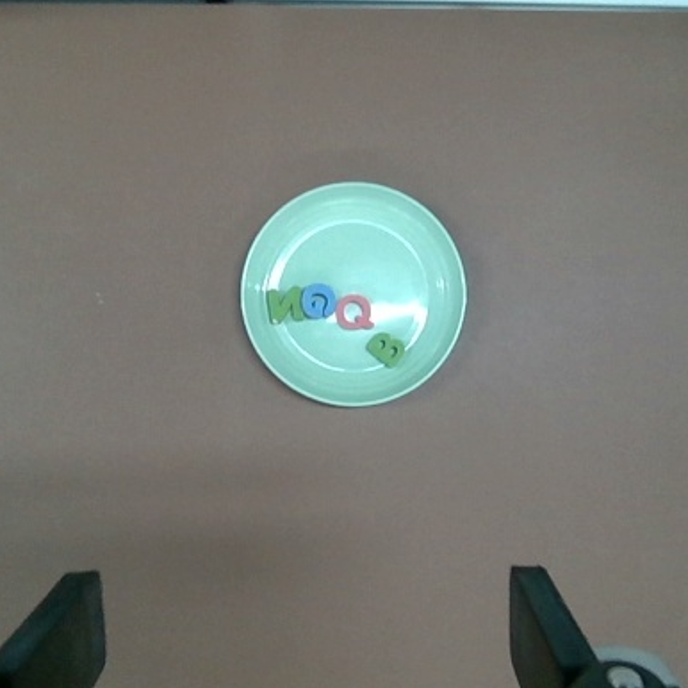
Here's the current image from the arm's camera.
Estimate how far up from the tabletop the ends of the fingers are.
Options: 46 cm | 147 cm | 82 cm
46 cm
